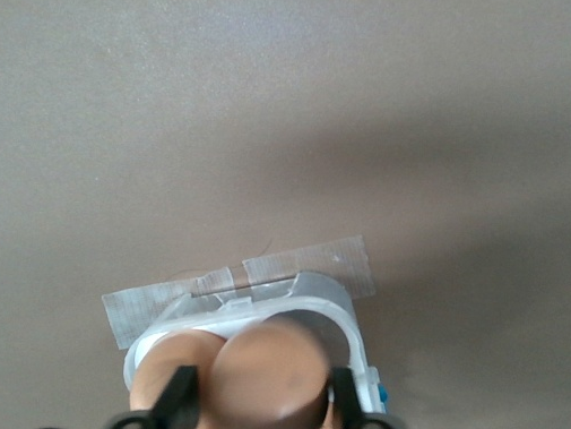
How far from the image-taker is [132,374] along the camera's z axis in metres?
0.178

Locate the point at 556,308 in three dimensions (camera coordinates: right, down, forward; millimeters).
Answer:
(127, 44, 199)

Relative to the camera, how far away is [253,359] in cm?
13.8

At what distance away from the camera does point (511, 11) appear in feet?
0.563

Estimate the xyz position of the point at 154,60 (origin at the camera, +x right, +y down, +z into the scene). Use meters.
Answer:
(-0.055, -0.065, 0.188)

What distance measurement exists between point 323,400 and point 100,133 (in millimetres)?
148

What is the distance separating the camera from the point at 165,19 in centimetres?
18.4

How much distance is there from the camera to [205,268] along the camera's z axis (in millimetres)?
209

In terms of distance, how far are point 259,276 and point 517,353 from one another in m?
0.131

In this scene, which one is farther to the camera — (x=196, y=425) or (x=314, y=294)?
(x=314, y=294)

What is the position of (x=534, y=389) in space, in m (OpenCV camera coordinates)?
(0.124, 0.087, 0.210)

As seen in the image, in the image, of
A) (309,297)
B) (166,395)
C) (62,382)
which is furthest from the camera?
(62,382)

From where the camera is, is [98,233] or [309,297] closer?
[309,297]

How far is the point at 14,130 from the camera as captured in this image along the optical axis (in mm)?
201

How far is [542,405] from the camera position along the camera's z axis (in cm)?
21.2

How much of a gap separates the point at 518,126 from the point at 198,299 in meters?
0.162

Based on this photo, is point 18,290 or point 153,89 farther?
point 18,290

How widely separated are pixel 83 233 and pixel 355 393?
149mm

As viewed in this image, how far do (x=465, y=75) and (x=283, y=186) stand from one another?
8.9 cm

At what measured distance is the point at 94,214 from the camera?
20.7 cm

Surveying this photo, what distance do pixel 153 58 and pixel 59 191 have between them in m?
0.077

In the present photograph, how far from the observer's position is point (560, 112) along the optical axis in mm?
179

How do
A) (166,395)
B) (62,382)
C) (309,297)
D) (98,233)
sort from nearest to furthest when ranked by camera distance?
(166,395) → (309,297) → (98,233) → (62,382)
